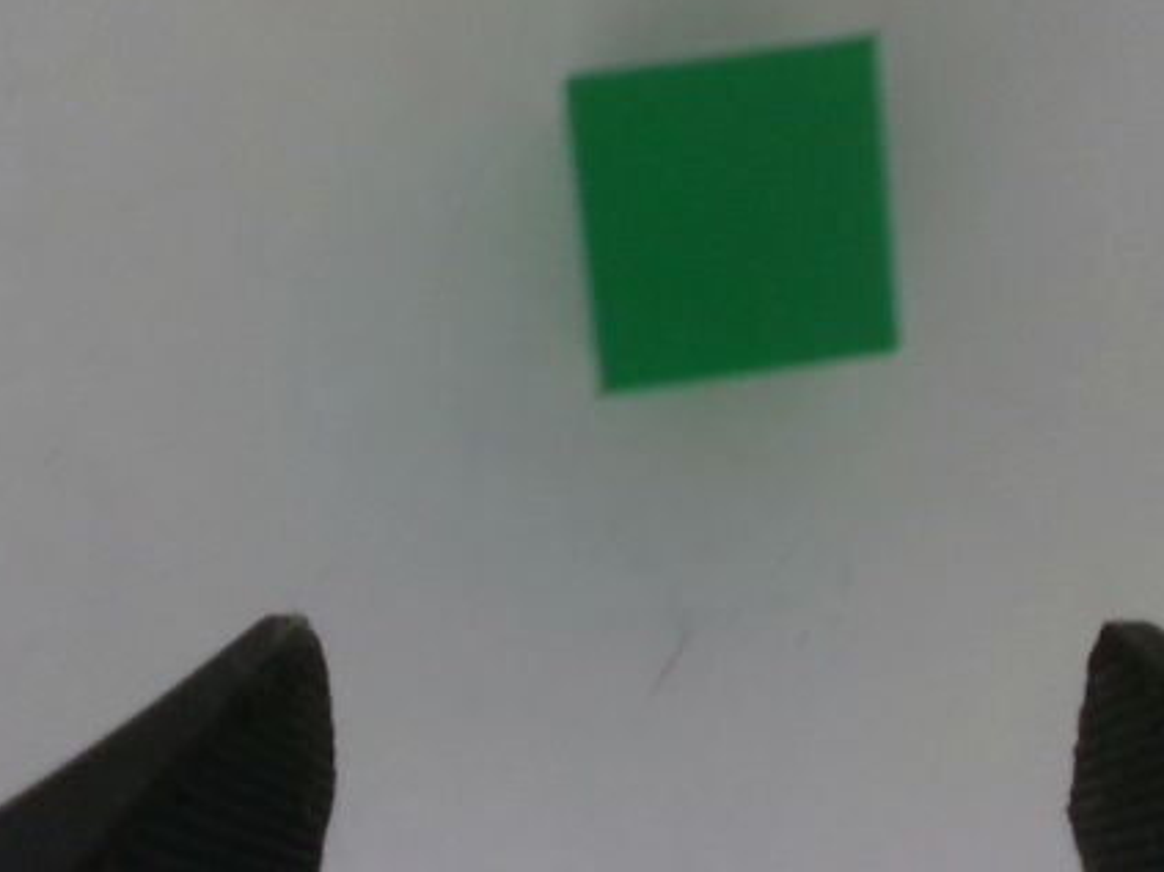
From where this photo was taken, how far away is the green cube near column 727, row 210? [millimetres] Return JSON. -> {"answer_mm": 197}
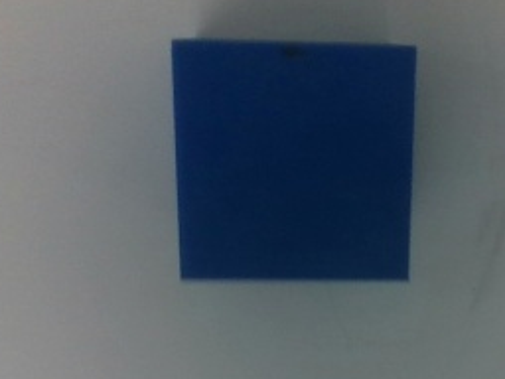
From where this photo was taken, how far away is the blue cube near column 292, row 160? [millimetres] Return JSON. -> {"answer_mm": 198}
